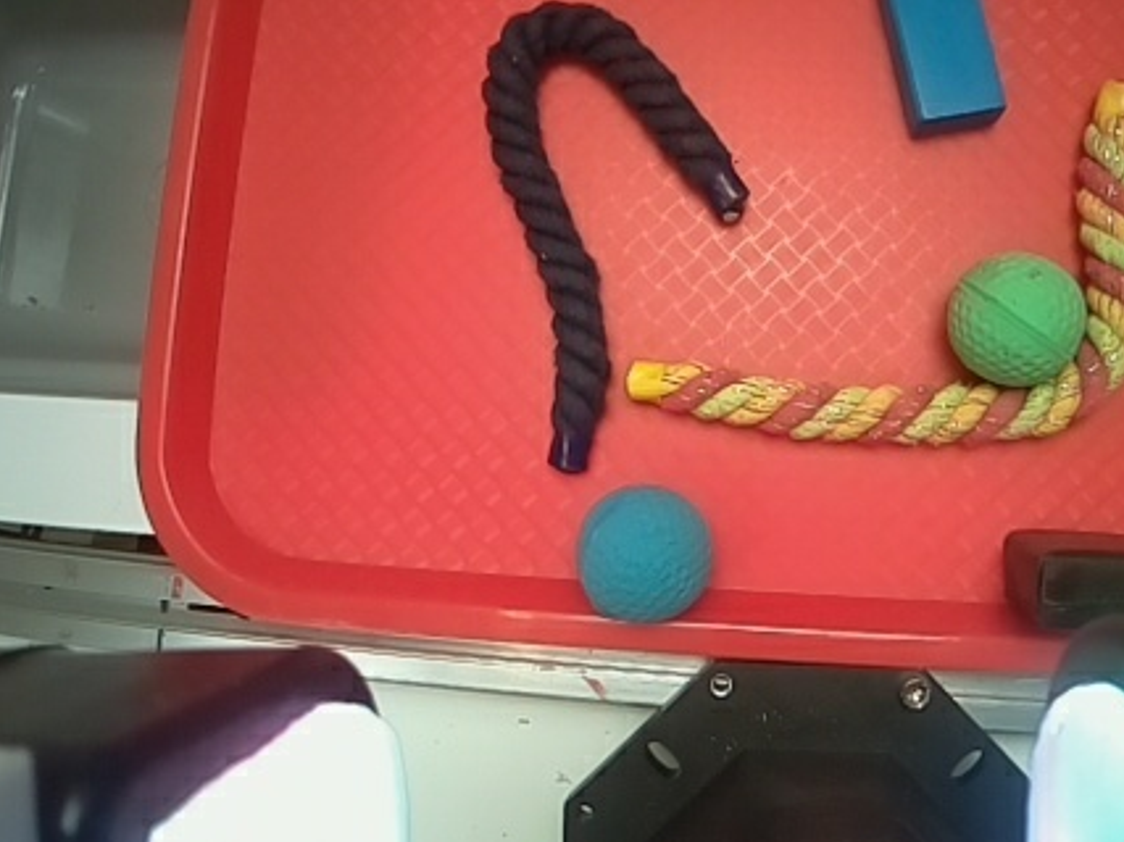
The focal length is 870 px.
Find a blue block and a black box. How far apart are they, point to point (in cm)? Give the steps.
Blue block: at (941, 35), depth ≈ 28.5 cm
Black box: at (1101, 577), depth ≈ 24.0 cm
Difference in the image plane ≈ 17.3 cm
Depth difference = 28.5 - 24.0 = 4.5 cm
Distance = √(difference in the image plane² + depth difference²) = √(17.3² + 4.5²) = 17.9 cm
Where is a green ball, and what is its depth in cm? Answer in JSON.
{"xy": [1020, 319], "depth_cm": 25.2}
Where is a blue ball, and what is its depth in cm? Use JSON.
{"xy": [646, 551], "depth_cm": 25.5}
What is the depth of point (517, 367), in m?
0.292
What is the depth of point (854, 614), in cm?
27.4
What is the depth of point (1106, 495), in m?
0.284
